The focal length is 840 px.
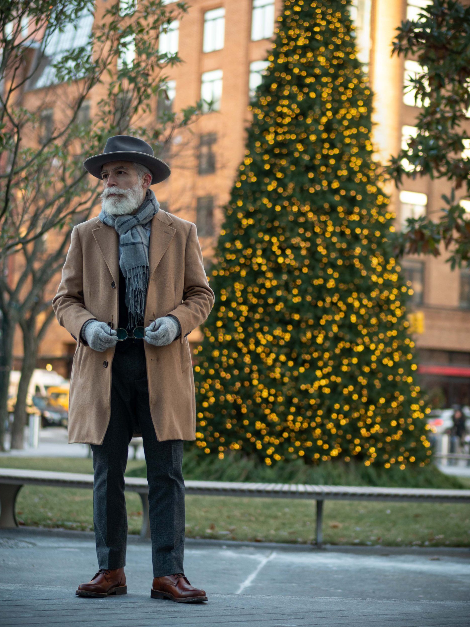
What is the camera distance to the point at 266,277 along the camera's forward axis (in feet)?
38.2

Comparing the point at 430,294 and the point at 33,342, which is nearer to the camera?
the point at 33,342

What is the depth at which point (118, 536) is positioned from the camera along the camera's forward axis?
3.98 m

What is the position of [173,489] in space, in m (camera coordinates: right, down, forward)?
(-0.30, 0.84, 4.01)

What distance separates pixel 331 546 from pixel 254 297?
4.53 metres

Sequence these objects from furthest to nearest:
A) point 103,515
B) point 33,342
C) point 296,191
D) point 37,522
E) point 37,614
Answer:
point 33,342, point 296,191, point 37,522, point 103,515, point 37,614

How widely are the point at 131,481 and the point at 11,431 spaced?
14286mm

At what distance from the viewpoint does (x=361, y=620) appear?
3.60m

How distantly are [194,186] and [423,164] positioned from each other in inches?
745

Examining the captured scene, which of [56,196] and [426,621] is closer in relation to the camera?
[426,621]

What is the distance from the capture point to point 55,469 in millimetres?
13631

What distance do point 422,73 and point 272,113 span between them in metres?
3.87

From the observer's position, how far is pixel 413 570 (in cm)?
637

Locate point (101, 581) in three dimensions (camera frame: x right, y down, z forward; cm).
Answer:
(-61, 123, 384)

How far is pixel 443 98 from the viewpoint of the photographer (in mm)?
8883

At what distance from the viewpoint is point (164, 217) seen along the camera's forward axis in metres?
4.28

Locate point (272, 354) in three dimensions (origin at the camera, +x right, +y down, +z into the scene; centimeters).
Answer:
(51, 55, 1127)

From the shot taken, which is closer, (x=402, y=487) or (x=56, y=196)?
(x=56, y=196)

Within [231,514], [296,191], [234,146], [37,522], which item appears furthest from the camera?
[234,146]

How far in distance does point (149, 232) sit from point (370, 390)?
7.72 meters

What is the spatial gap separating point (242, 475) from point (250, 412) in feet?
3.04

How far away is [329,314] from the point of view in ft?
37.7

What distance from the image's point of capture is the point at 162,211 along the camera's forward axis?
4.32 m
